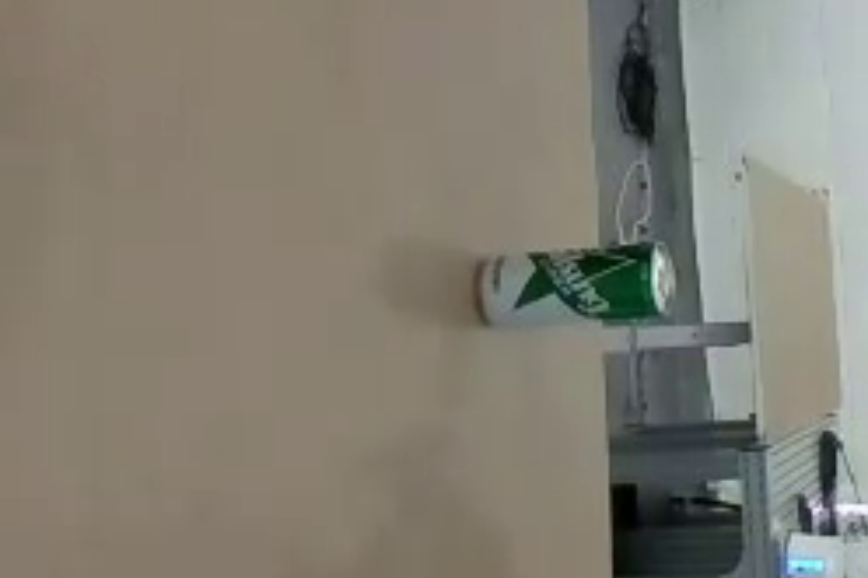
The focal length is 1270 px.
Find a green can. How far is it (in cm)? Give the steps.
Location: (596, 285)
Opposite edges: (477, 289), (673, 280)
Size in pixels = √((673 - 477)² + (289 - 280)²) = 196 px
Real size ≈ 14.0 cm
Distance = focal length × real size / size in pixels = 1270 × 14.0 / 196 = 90.7 cm
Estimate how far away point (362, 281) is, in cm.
73.7
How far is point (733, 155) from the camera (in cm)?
484.1
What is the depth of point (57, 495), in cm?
48.7
